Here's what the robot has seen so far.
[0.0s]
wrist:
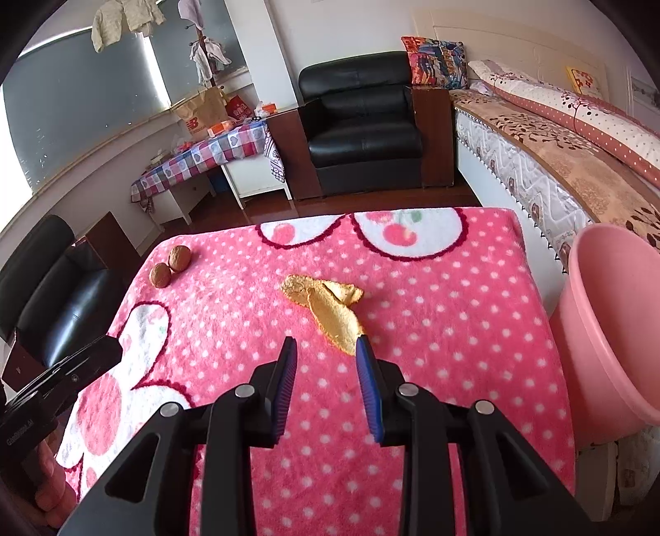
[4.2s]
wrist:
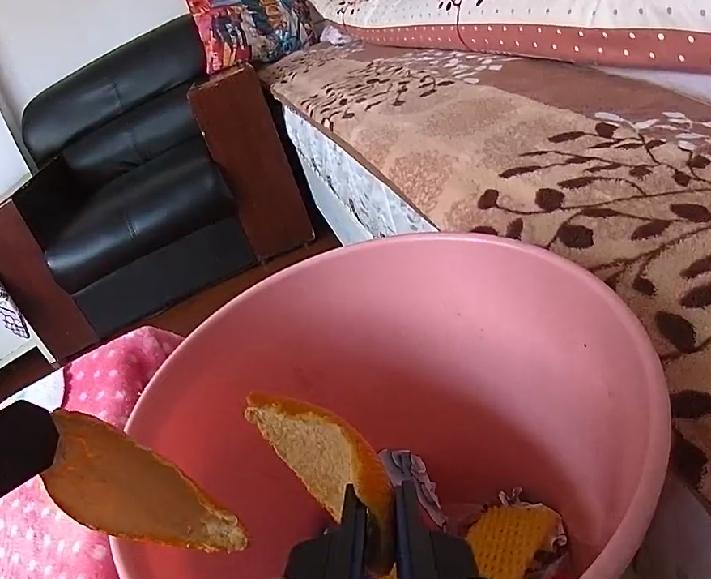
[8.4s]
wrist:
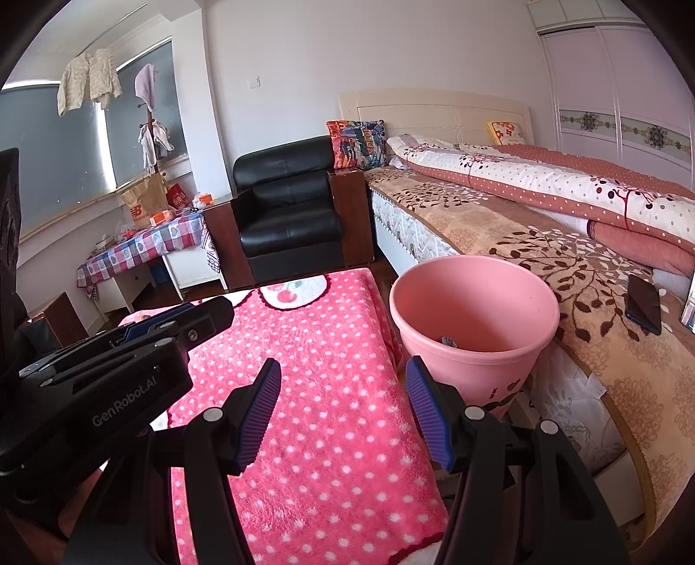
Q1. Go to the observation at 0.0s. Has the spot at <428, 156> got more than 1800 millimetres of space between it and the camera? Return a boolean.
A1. false

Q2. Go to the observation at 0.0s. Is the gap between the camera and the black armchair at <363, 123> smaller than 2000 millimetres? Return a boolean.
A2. true

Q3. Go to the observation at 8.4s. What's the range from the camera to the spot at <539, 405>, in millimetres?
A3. Close to 340 millimetres.

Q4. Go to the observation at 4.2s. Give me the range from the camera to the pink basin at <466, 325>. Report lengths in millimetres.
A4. Its depth is about 265 millimetres.

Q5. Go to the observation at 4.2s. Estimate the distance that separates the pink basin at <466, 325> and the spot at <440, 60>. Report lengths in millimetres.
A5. Straight line: 618 millimetres.

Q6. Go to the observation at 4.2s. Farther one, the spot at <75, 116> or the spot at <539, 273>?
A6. The spot at <75, 116>.

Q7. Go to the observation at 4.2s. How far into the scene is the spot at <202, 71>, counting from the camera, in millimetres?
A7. I'd estimate 1536 millimetres.

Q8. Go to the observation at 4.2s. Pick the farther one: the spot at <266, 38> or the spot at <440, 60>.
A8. The spot at <266, 38> sits farther back.

